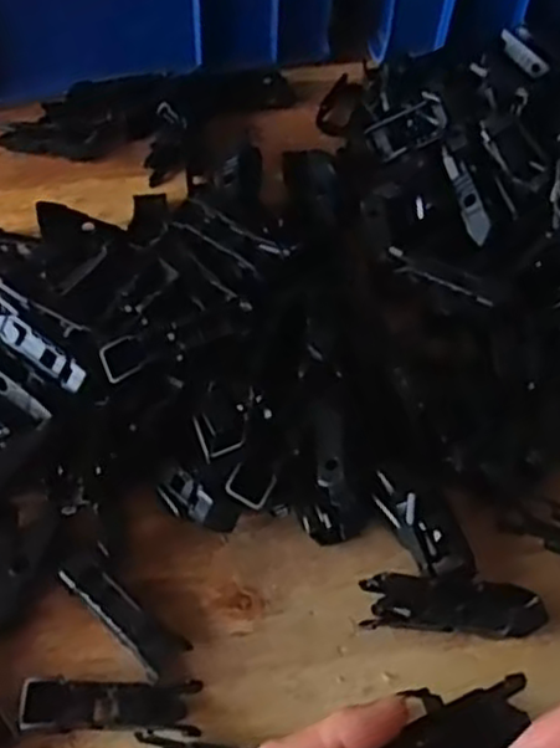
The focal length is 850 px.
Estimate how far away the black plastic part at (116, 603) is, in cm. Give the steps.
Edges: (72, 555), (174, 665)
Actual size ≈ 6.2 cm
Size in the image = √((174 − 72)² + (665 − 555)²) = 150 px
Distance = focal length × actual size / size in the image = 850 × 6.2 / 150 = 35.1 cm
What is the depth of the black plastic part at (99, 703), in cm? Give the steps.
Edges: (20, 692), (199, 692)
Actual size ≈ 7.0 cm
Size in the image = 199 − 20 = 179 px
Distance = focal length × actual size / size in the image = 850 × 7.0 / 179 = 33.2 cm
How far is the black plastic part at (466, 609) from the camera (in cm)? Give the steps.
Edges: (361, 589), (543, 603)
Actual size ≈ 7.5 cm
Size in the image = √((543 − 361)² + (603 − 589)²) = 183 px
Distance = focal length × actual size / size in the image = 850 × 7.5 / 183 = 34.8 cm
